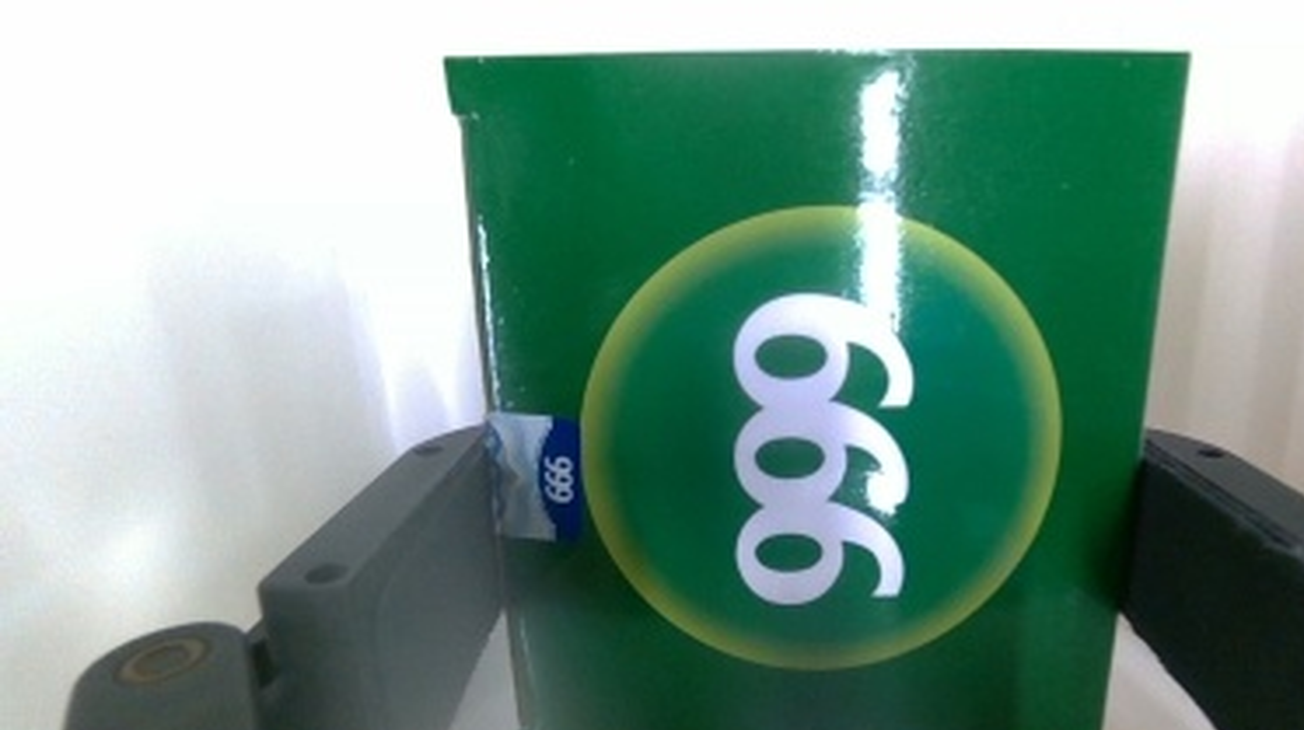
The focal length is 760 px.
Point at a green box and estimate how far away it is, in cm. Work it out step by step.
Position in the image: (819, 246)
Edges: (494, 412), (1141, 412)
Size in the image = 1141 - 494 = 647 px
Actual size ≈ 6.8 cm
Depth = focal length · actual size / size in the image = 760 · 6.8 / 647 = 8.0 cm
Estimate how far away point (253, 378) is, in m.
0.168
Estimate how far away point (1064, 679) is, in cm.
8.6
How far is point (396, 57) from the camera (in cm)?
15.0
